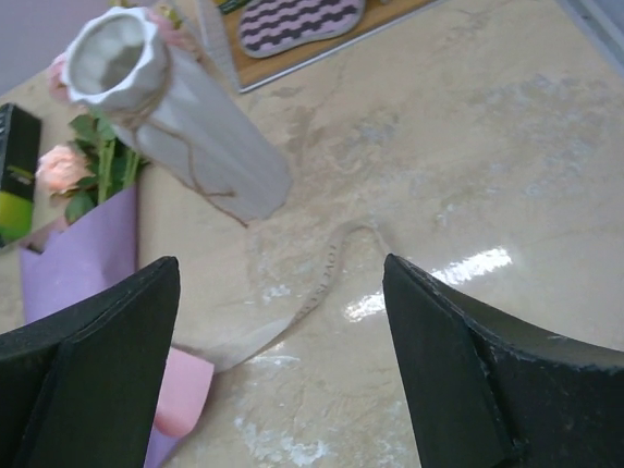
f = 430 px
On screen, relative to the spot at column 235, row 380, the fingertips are higher.
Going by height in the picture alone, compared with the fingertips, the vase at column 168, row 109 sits higher.
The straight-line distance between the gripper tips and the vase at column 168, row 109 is 7 in.
